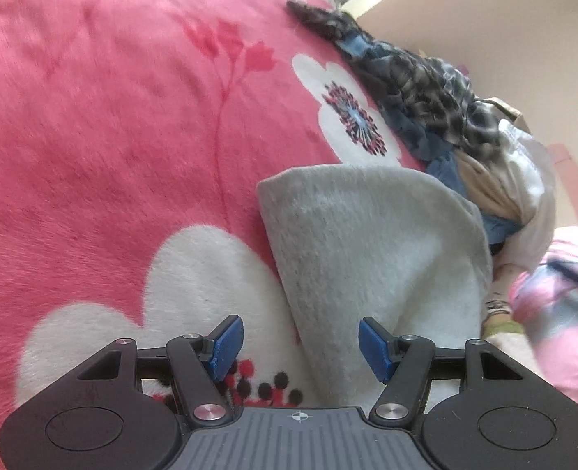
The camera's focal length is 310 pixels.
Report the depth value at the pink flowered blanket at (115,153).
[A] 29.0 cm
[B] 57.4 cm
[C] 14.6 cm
C
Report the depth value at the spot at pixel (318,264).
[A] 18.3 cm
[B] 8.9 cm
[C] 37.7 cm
A
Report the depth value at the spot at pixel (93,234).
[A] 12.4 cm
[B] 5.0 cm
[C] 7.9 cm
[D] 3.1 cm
A
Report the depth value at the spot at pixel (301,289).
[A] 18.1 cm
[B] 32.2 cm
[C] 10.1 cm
A
